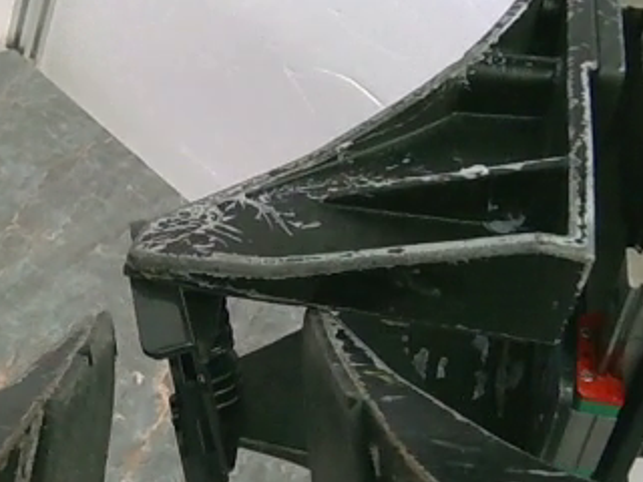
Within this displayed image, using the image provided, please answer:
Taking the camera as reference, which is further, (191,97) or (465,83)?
(191,97)

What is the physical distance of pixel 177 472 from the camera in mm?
496

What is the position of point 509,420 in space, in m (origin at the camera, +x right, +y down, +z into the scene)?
(0.041, 0.040, 0.182)

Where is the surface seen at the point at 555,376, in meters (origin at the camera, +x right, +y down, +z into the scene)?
(0.044, 0.026, 0.155)

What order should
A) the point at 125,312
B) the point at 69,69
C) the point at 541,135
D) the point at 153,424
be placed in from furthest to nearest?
the point at 69,69 → the point at 125,312 → the point at 153,424 → the point at 541,135

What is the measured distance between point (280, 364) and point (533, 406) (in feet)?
0.190

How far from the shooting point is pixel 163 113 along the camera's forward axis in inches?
29.90

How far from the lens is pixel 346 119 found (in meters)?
0.663

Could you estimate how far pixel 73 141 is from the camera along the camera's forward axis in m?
0.706

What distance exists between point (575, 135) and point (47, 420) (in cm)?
10.1

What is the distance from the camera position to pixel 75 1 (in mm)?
773

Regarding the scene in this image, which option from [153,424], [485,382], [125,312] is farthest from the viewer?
[125,312]

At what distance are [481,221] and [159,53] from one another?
2.099ft

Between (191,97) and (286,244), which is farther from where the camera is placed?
(191,97)

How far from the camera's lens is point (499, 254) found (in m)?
0.130

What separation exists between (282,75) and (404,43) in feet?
0.383

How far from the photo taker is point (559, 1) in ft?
0.609

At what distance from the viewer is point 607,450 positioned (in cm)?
15.3

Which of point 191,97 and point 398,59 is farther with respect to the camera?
point 191,97

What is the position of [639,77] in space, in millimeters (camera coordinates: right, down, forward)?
(65, -34, 171)

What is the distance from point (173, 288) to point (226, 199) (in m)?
0.021

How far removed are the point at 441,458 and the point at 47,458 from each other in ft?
0.139

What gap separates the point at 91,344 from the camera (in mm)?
121
